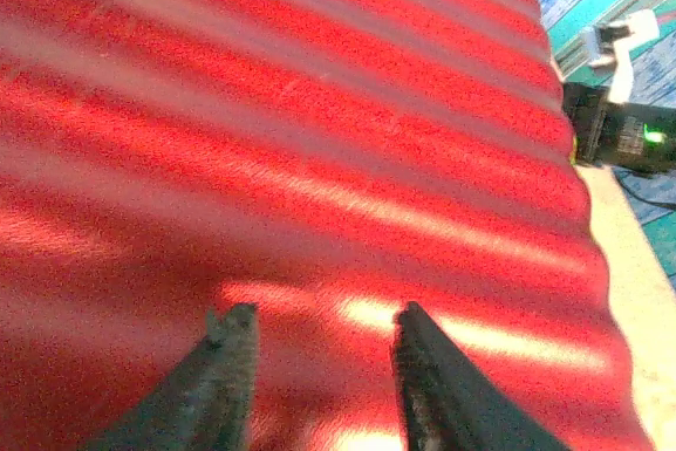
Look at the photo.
Where does the luggage seen at (274, 123) sit, left or right, with respect to the gripper?
a. left b. right
-> a. left
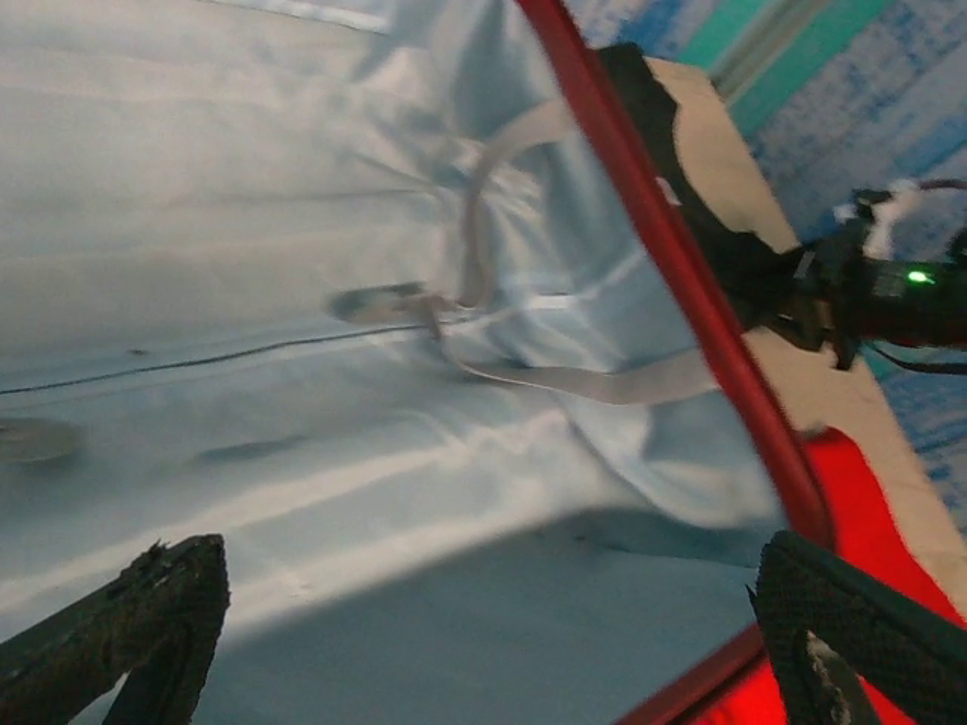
Where does the pale strap seen at (583, 385) sit, left or right, with respect to the gripper?
a. left b. right
-> b. right
